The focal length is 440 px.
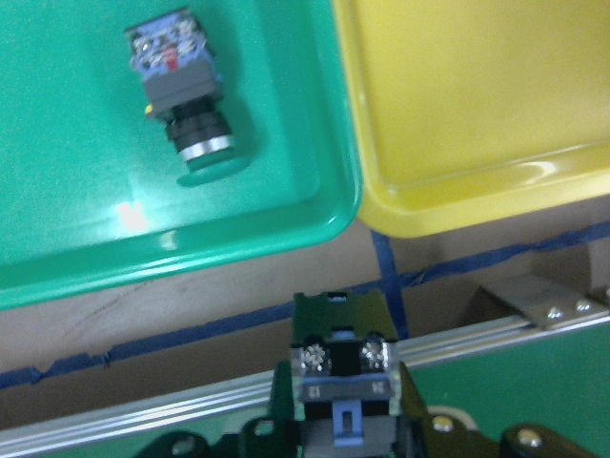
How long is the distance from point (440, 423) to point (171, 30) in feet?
0.64

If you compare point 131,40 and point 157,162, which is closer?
point 131,40

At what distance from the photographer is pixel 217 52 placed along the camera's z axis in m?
0.24

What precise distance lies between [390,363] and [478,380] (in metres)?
0.12

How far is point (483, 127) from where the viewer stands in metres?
0.25

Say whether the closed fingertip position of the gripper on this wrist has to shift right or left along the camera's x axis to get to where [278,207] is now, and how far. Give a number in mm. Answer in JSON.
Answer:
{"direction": "left", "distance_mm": 28}

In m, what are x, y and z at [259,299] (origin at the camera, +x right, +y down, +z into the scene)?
(-0.029, 0.042, 0.269)

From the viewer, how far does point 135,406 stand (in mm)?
223

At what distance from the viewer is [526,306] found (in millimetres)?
230

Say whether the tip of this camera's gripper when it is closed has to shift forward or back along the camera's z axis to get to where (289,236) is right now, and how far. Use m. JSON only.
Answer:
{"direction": "forward", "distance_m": 0.069}

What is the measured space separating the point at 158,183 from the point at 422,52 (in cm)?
16.3

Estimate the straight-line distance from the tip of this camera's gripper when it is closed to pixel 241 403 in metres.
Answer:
0.07

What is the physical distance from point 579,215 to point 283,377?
0.23 m

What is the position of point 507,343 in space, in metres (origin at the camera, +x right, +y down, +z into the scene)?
(0.094, 0.053, 0.207)

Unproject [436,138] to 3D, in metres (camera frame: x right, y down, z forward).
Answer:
(0.074, -0.052, 0.254)

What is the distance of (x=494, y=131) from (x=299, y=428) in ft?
0.69

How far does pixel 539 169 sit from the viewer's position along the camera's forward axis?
0.812 ft

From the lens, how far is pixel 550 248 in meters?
0.27

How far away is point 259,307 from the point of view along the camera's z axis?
0.885 ft

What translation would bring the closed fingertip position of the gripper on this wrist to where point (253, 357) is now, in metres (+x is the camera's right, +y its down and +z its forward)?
(-0.045, 0.022, 0.115)

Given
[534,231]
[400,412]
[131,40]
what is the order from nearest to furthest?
1. [400,412]
2. [131,40]
3. [534,231]

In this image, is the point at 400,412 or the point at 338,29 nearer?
the point at 400,412

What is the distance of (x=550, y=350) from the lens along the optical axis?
0.684ft

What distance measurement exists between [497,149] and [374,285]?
107 millimetres

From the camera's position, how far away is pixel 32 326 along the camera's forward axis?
0.868ft

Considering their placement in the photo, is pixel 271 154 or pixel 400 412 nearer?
pixel 400 412

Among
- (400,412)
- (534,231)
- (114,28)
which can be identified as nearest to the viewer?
(400,412)
